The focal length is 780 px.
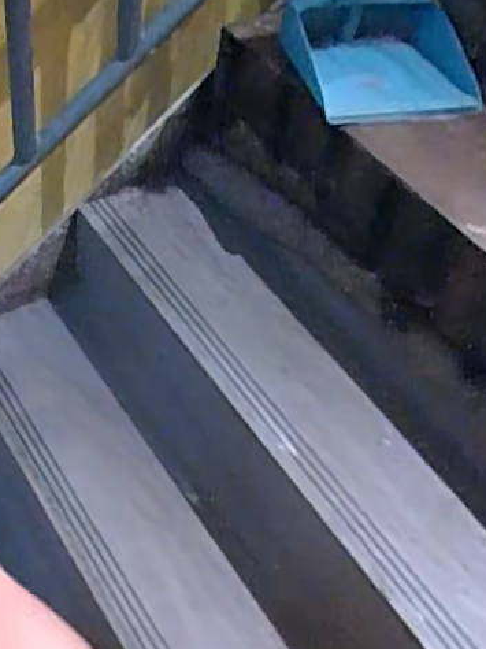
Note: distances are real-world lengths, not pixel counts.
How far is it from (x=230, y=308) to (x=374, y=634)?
514 millimetres

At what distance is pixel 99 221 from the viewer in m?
1.295

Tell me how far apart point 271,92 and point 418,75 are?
0.206m

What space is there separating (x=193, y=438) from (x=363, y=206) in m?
0.419

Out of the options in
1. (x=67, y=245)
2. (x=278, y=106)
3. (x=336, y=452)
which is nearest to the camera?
(x=336, y=452)

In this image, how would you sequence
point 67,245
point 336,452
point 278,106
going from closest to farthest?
point 336,452, point 278,106, point 67,245

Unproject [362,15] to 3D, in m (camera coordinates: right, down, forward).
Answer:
(0.172, -0.452, 1.199)

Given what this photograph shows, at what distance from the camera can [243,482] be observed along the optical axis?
1.152 meters

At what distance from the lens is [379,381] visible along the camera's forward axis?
112.4 centimetres

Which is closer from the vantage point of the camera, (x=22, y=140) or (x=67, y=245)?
(x=22, y=140)

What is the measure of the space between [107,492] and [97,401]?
0.488 feet

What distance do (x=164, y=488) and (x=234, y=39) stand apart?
695mm

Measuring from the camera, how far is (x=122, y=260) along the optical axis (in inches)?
50.98

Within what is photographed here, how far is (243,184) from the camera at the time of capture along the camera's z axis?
126.1 cm

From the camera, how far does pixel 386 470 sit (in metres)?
1.047

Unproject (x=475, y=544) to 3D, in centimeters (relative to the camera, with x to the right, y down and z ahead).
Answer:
(28.6, 27.3, 99.1)

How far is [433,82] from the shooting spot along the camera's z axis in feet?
3.818

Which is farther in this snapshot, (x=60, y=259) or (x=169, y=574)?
(x=60, y=259)

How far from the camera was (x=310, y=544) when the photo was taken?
1113mm

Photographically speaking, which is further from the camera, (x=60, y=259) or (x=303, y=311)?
(x=60, y=259)

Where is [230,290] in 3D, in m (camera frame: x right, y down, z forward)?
(-0.021, -0.052, 1.245)

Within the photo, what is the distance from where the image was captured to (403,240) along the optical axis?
108.5cm

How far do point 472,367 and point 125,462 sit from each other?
54.2 cm
